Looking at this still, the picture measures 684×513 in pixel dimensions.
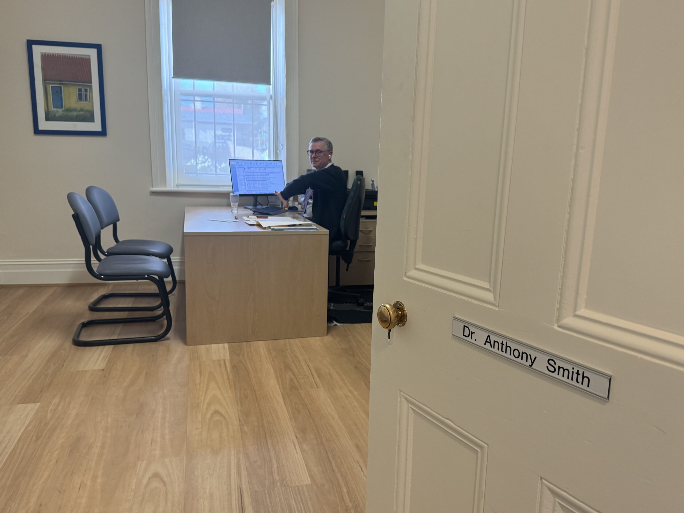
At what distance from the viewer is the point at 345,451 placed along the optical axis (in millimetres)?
1822

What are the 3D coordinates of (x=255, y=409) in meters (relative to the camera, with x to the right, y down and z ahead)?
(-0.38, 0.67, 2.12)

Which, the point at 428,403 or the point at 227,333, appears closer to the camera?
the point at 428,403

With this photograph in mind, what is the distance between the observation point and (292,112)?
4234 mm

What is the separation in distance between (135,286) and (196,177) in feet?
3.53

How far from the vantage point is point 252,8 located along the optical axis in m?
4.02

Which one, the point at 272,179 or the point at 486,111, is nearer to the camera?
the point at 486,111

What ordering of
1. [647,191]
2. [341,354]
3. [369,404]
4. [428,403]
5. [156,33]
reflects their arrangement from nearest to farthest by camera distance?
1. [647,191]
2. [428,403]
3. [369,404]
4. [341,354]
5. [156,33]

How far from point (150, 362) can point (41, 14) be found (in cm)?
294

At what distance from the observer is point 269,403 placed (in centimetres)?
218

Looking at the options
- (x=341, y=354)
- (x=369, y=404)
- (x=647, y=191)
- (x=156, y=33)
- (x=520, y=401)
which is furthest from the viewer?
(x=156, y=33)

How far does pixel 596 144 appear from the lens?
547mm

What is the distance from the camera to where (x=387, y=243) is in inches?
35.7

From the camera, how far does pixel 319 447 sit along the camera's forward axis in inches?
72.7

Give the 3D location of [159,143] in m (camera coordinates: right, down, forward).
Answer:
(-1.53, -0.94, 4.03)

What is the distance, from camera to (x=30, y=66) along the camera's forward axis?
146 inches

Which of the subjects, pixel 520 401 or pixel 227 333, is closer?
pixel 520 401

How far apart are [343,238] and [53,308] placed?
213 centimetres

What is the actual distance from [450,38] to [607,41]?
26 centimetres

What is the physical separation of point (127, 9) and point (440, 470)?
4.20 metres

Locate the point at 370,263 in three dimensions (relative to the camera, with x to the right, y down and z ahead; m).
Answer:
(0.25, 0.06, 4.19)

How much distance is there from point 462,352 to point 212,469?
1.29 metres

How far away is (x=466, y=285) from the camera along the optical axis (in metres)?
0.74
